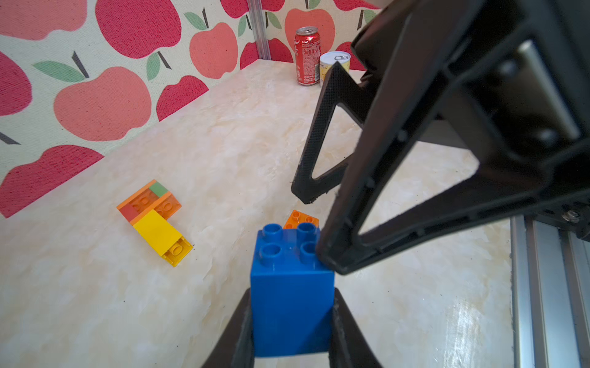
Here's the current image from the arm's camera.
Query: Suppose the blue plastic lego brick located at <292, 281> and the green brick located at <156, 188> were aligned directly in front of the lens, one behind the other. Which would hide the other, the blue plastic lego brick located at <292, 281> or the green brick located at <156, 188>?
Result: The blue plastic lego brick.
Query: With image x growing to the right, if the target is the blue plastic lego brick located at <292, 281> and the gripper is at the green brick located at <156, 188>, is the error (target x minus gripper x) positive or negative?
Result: Positive.
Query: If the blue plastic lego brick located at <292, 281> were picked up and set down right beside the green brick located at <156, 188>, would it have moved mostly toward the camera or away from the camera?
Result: Away from the camera.
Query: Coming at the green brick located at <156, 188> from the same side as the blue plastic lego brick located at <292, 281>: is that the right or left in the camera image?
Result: Right.
